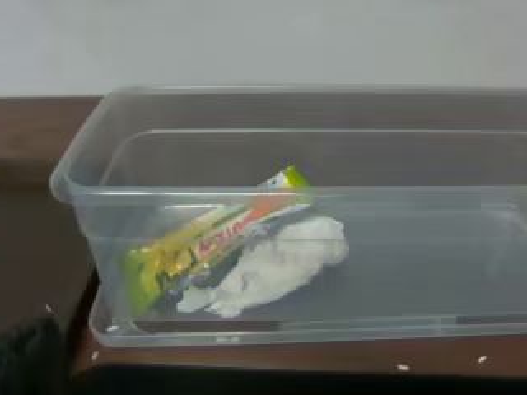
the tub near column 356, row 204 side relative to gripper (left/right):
right
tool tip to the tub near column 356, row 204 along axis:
16.6 cm
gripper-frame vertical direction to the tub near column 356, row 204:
down
